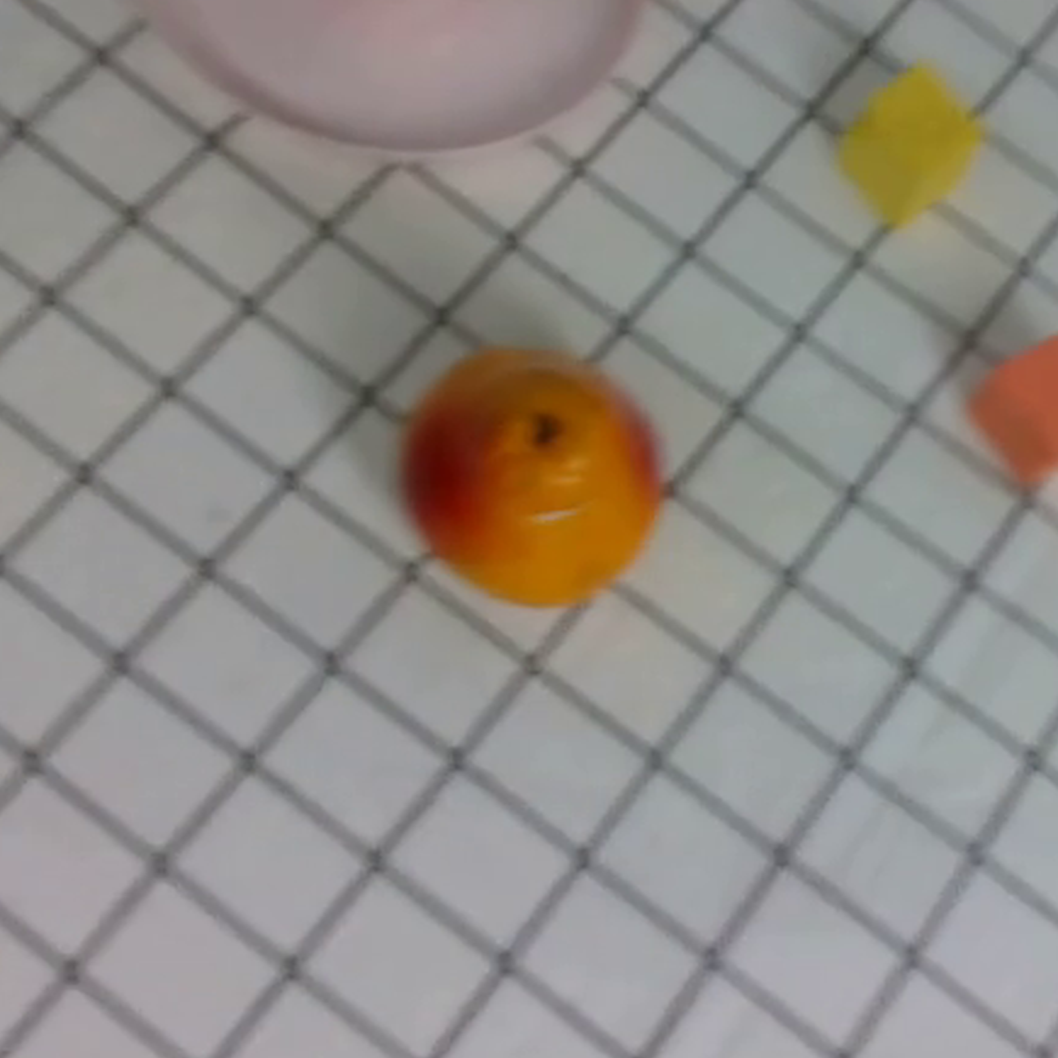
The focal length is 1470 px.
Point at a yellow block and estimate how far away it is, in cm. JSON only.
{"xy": [908, 152], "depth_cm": 48.2}
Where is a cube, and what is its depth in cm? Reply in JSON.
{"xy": [1049, 407], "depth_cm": 47.0}
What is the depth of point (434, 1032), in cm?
41.9
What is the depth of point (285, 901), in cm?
42.4
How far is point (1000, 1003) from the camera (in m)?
0.43
